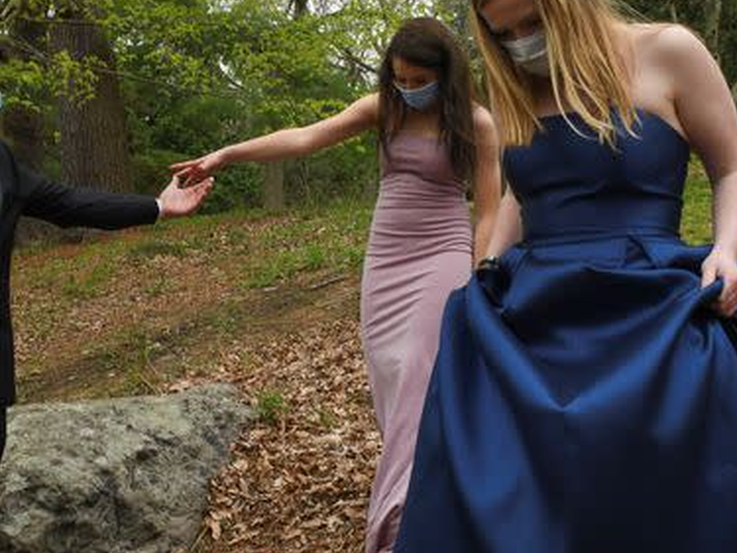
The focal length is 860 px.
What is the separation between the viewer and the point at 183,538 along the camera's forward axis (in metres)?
4.75

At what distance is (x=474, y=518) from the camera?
2.15 m

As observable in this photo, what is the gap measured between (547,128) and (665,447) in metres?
0.99

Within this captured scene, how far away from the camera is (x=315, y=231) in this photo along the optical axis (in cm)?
1451

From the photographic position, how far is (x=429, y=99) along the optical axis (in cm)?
381

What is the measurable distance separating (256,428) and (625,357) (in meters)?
4.11

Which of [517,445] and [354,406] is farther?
[354,406]

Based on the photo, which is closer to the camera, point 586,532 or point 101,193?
point 586,532

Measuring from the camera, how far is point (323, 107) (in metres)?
13.0

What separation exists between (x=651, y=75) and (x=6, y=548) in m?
3.64

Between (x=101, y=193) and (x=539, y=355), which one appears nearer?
(x=539, y=355)

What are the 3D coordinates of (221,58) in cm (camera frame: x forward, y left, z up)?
(1237, 217, 319)

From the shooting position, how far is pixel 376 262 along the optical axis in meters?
4.10

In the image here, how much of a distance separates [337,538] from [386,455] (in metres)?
0.91

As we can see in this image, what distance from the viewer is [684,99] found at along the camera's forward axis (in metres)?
2.57

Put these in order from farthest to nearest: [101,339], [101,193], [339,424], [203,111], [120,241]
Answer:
1. [203,111]
2. [120,241]
3. [101,339]
4. [339,424]
5. [101,193]

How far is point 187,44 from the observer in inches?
521

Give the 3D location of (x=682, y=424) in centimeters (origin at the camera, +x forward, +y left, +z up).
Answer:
(208, -71, -34)

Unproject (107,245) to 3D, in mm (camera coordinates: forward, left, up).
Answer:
(15304, 4818, 580)

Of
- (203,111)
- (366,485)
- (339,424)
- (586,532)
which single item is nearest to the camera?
(586,532)

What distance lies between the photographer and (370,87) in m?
18.9

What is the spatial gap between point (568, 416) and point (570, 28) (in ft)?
3.67

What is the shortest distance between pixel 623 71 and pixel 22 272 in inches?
532
